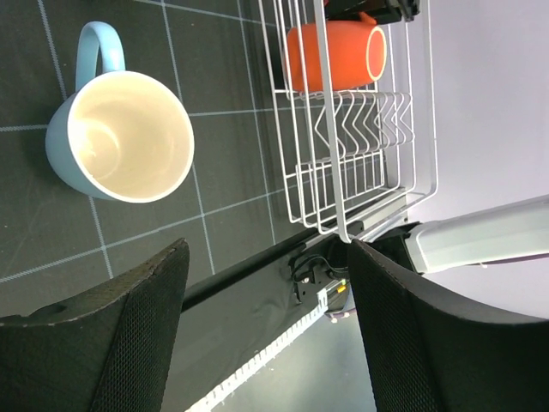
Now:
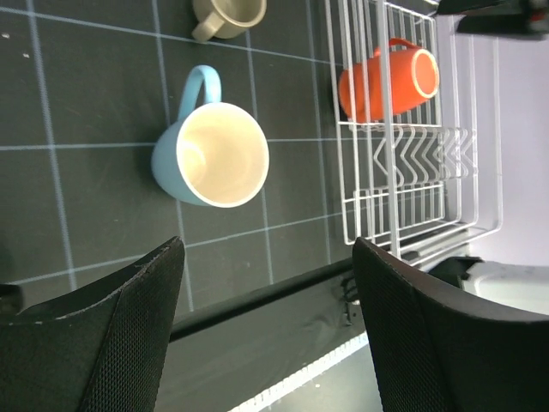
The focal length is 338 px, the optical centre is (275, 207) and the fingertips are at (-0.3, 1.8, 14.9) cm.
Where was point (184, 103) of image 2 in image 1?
[79, 72]
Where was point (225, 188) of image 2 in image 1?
[144, 176]
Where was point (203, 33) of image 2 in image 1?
out of view
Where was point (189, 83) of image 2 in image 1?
[81, 46]
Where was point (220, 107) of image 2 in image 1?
[123, 77]
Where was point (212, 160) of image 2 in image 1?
[123, 142]
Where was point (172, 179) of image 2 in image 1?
[71, 170]
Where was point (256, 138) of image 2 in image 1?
[175, 114]
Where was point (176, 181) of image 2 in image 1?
[75, 174]
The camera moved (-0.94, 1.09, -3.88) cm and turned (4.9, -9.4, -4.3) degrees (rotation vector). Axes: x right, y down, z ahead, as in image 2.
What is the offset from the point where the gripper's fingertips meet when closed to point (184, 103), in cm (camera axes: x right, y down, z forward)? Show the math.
Same point in image 1: (79, 72)
Lens distortion: small
Without the rotation = (79, 72) rotated by (-4.9, 9.4, 4.3) degrees = (160, 102)
Parallax in x = 160 − 184 = -24 px
Pixels from centre = 160 − 275 = -115 px
Depth = (focal length × move right − pixels from centre × move ahead) ÷ parallax = (338 × (-0.94) − (-115) × (-3.88)) ÷ (-24) = (-317.72 − 446.2) ÷ (-24) = -763.92 ÷ (-24) = 31.8 cm
Right of the camera ≈ -8.7 cm
Down from the camera ≈ -9.9 cm
From the fingertips = (right, down, depth) − fingertips = (-8.7, -9.9, 31.8) − (-0.3, 1.8, 14.9) = (-8.4, -11.7, 16.9) cm
Would the fingertips close on that exact spot? no
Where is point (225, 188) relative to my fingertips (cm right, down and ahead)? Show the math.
Same point in image 1: (144, 176)
Lens distortion: small
Without the rotation = (144, 176) rotated by (-4.9, 9.4, 4.3) degrees = (206, 199)
Parallax in x = 206 − 225 = -19 px
Pixels from centre = 206 − 275 = -69 px
Depth = (focal length × move right − pixels from centre × move ahead) ÷ parallax = (338 × (-0.94) − (-69) × (-3.88)) ÷ (-19) = (-317.72 − 267.72) ÷ (-19) = -585.44 ÷ (-19) = 30.8 cm
Right of the camera = (x − centre x) × depth ÷ focal length = (225 − 275) × 30.8 ÷ 338 = -4.6 cm
Down from the camera = (y − centre y) × depth ÷ focal length = (188 − 207) × 30.8 ÷ 338 = -1.7 cm
From the fingertips = (right, down, depth) − fingertips = (-4.6, -1.7, 30.8) − (-0.3, 1.8, 14.9) = (-4.3, -3.5, 15.9) cm
Would the fingertips close on that exact spot? no
